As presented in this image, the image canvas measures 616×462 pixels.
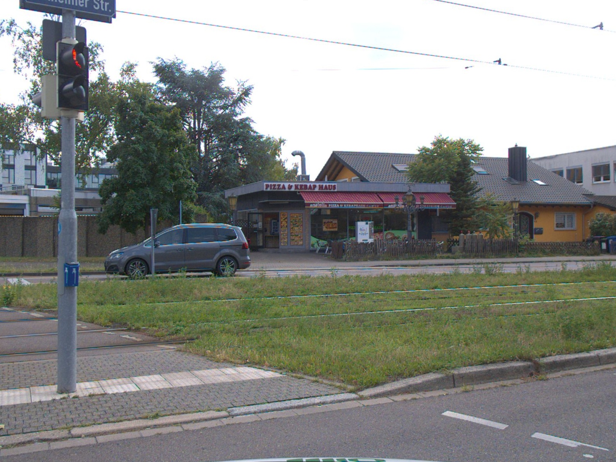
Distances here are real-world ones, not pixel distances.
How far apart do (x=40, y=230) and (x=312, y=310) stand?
29.8 meters

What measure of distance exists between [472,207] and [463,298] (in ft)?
83.1

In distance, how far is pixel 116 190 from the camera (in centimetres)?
3200

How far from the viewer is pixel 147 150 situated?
2980 centimetres

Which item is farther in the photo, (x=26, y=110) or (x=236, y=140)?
(x=236, y=140)

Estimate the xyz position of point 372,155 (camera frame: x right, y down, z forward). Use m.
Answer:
(5.17, -5.74, 49.79)

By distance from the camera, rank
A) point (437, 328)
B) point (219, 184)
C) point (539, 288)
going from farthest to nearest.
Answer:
point (219, 184)
point (539, 288)
point (437, 328)

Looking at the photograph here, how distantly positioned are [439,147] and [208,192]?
2516cm

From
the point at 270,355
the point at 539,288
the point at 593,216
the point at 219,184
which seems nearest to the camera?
the point at 270,355

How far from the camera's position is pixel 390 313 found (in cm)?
1052

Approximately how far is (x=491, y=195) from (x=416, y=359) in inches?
1560

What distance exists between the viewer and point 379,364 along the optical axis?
6299mm

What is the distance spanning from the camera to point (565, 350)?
6.97 metres

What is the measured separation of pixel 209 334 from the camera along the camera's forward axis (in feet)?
27.9

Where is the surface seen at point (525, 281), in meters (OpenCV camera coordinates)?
(5.98, 1.32, 17.13)

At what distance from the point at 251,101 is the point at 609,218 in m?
37.3

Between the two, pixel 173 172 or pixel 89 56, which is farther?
pixel 173 172

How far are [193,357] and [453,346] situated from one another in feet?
9.73

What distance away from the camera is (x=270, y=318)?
9.97 metres

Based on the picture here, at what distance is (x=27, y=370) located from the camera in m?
6.54

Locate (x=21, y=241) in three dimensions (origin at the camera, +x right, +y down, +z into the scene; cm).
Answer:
(-1700, 58, 3674)

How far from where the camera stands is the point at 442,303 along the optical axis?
12306mm

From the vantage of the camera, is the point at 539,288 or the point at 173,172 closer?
the point at 539,288
